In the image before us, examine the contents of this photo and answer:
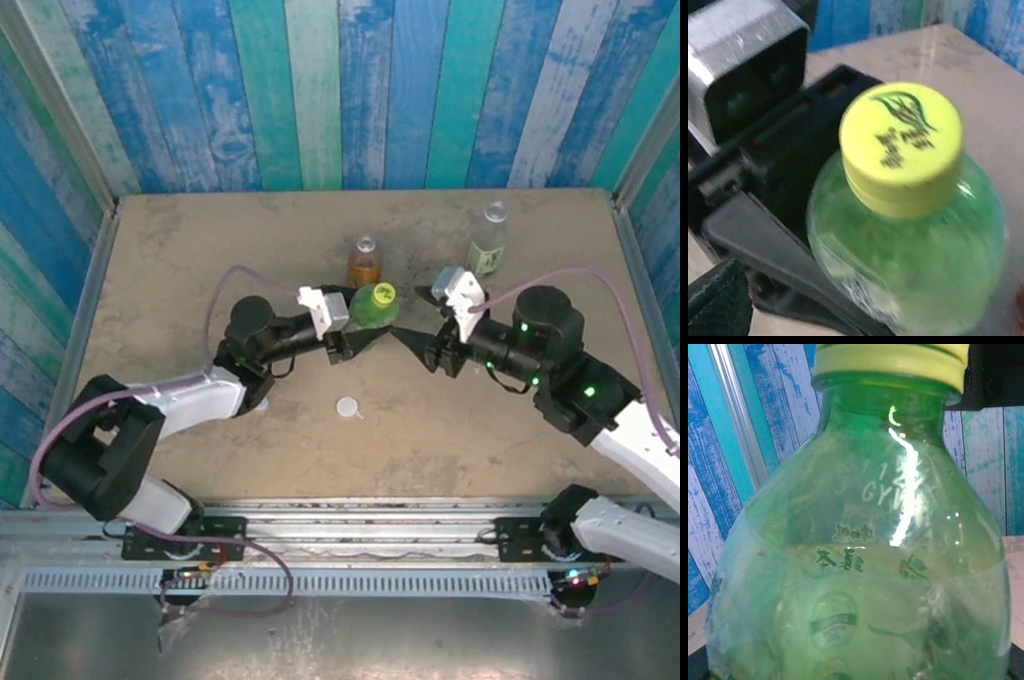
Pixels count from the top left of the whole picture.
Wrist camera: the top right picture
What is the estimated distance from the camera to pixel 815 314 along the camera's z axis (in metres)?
0.182

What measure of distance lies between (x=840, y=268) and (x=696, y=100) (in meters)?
0.068

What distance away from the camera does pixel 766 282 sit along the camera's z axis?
7.42 inches

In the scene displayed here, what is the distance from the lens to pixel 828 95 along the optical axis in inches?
8.00

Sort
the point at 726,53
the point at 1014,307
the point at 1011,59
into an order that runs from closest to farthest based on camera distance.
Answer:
the point at 726,53
the point at 1014,307
the point at 1011,59

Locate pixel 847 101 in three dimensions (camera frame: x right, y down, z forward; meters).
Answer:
(-0.004, -0.029, 0.198)

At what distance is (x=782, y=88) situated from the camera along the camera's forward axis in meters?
0.166

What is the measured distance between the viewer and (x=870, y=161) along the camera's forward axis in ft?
0.331

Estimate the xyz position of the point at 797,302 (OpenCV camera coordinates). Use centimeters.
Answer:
(-2.3, 5.3, 18.7)

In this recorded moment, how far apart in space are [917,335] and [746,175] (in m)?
0.089

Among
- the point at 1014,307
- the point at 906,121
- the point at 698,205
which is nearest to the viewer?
the point at 906,121

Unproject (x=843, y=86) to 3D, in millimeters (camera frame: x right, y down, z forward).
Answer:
(-5, -38, 212)

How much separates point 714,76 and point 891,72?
63.1 cm

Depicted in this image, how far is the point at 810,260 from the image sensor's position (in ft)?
0.535

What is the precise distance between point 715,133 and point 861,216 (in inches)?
2.32

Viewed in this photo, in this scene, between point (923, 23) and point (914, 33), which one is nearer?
point (914, 33)

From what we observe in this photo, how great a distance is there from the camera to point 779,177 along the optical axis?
0.608 ft

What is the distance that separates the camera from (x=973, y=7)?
2.722ft

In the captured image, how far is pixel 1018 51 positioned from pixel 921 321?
72.5 cm

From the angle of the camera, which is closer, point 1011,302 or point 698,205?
point 698,205

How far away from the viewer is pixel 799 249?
165 millimetres

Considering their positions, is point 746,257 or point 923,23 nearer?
point 746,257

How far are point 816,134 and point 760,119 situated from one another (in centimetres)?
2.3
